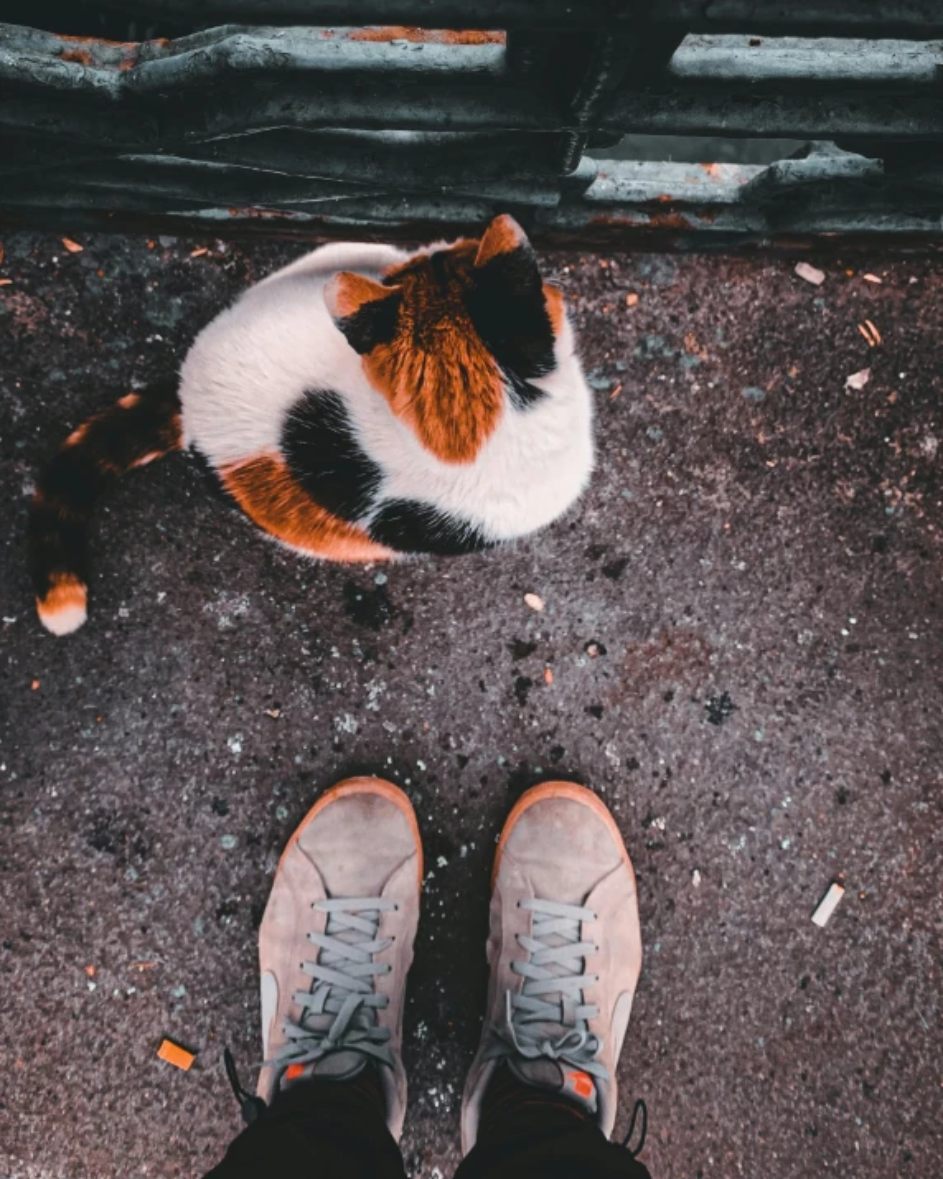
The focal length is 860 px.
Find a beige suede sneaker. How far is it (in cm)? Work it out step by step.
Location: (558, 953)
Edges: (551, 1089), (571, 785)
Size in pixels = √((571 − 551)² + (1089 − 785)²) = 305 px
Real size ≈ 22.7 cm
Depth = focal length × real size / size in pixels = 860 × 22.7 / 305 = 64.0 cm
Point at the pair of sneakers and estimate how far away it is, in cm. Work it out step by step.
Location: (528, 947)
Edges: (261, 947), (640, 950)
Size in pixels = √((640 − 261)² + (950 − 947)²) = 379 px
Real size ≈ 28.3 cm
Depth = focal length × real size / size in pixels = 860 × 28.3 / 379 = 64.2 cm
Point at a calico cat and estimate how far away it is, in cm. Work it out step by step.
Location: (351, 414)
Edges: (35, 503), (574, 350)
Size in pixels = √((574 − 35)² + (503 − 350)²) = 560 px
Real size ≈ 33.9 cm
Depth = focal length × real size / size in pixels = 860 × 33.9 / 560 = 52.1 cm
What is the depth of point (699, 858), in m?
0.652
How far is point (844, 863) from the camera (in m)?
0.654
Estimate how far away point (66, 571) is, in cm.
57.4
